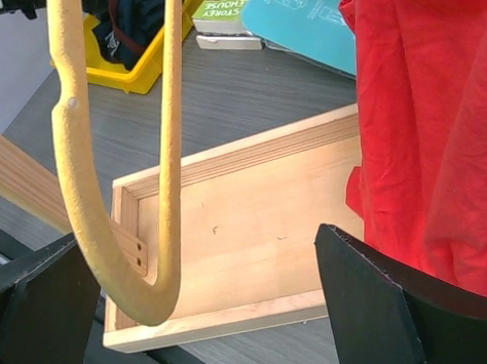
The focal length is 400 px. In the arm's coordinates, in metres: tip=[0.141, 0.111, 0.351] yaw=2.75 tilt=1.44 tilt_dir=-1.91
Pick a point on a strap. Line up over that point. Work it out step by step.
Strap: at (148, 302)
Spot straight below the gripper: (336, 362)
Gap right in the picture ≈ -0.003 m
Gap up in the picture ≈ -0.035 m, ignoring height (the point only appears above the landing spot because of the viewpoint)
Picture right, in the arm's axes = (cos(yaw), sin(yaw)) = (cos(2.75), sin(2.75)) = (-0.924, 0.382)
Picture up, in the arm's axes = (-sin(yaw), cos(yaw)) = (-0.382, -0.924)
Move = gap right × picture right + gap up × picture up = -0.003 × (-0.924, 0.382) + (-0.035) × (-0.382, -0.924) = (0.016, 0.031) m
Goal = tip + move = (0.141, 0.111) + (0.016, 0.031) = (0.157, 0.142) m
Distance to move = √(0.016² + 0.031²) = 0.035 m
Lined up before the move (within 0.02 m)? 0.035 ≥ 0.02, so no
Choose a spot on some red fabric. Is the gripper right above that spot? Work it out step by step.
Red fabric: at (445, 12)
Spot straight below the gripper: (336, 362)
Gap right in the picture ≈ 0.119 m
Gap up in the picture ≈ 0.134 m
Picture right, in the arm's axes = (cos(yaw), sin(yaw)) = (cos(2.75), sin(2.75)) = (-0.924, 0.382)
Picture up, in the arm's axes = (-sin(yaw), cos(yaw)) = (-0.382, -0.924)
Move = gap right × picture right + gap up × picture up = 0.119 × (-0.924, 0.382) + 0.134 × (-0.382, -0.924) = (-0.161, -0.078) m
Goal = tip + move = (0.141, 0.111) + (-0.161, -0.078) = (-0.020, 0.033) m
Distance to move = √((-0.161)² + (-0.078)²) = 0.179 m
Lined up (within 0.02 m)? 0.179 ≥ 0.02, so no
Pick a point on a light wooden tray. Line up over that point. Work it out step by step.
Light wooden tray: at (260, 192)
Spot straight below the gripper: (336, 362)
Gap right in the picture ≈ -0.069 m
Gap up in the picture ≈ 0.218 m
Picture right, in the arm's axes = (cos(yaw), sin(yaw)) = (cos(2.75), sin(2.75)) = (-0.924, 0.382)
Picture up, in the arm's axes = (-sin(yaw), cos(yaw)) = (-0.382, -0.924)
Move = gap right × picture right + gap up × picture up = -0.069 × (-0.924, 0.382) + 0.218 × (-0.382, -0.924) = (-0.020, -0.228) m
Goal = tip + move = (0.141, 0.111) + (-0.020, -0.228) = (0.121, -0.117) m
Distance to move = √((-0.020)² + (-0.228)²) = 0.229 m
Lined up before the move (within 0.02 m)? 0.229 ≥ 0.02, so no
